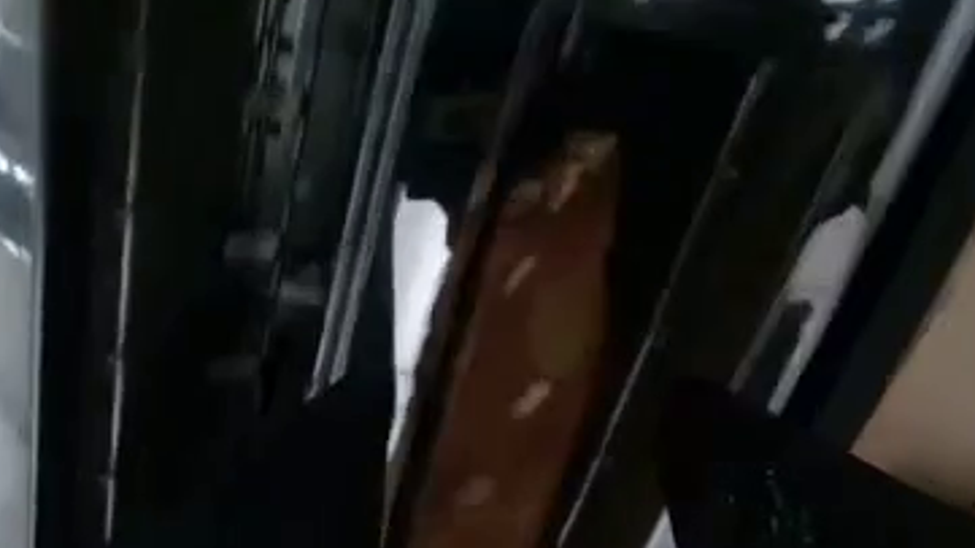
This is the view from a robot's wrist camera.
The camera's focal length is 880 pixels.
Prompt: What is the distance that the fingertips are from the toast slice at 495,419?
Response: 9 mm

